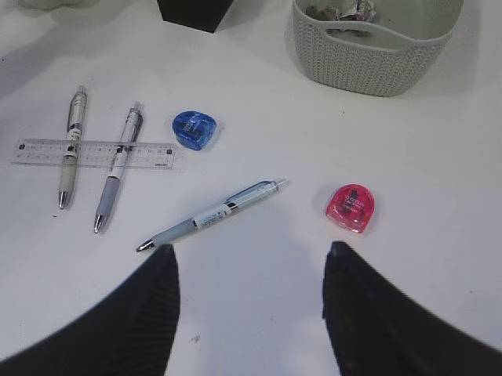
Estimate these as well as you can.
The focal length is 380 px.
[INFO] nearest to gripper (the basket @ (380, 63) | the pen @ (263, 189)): The pen.
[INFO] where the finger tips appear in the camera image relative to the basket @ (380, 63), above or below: Below.
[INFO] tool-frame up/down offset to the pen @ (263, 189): Down by 8.9 cm.
